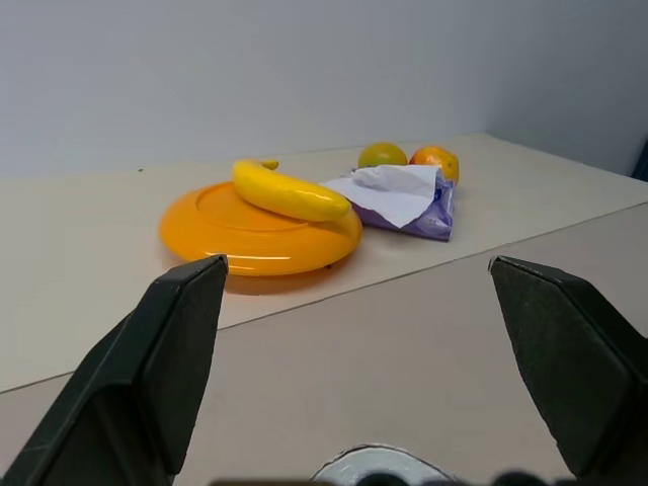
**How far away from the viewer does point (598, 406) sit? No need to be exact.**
6 cm

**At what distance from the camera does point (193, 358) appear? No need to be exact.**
8 cm

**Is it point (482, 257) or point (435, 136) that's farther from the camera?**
Point (435, 136)

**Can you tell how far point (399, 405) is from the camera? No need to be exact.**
23 cm

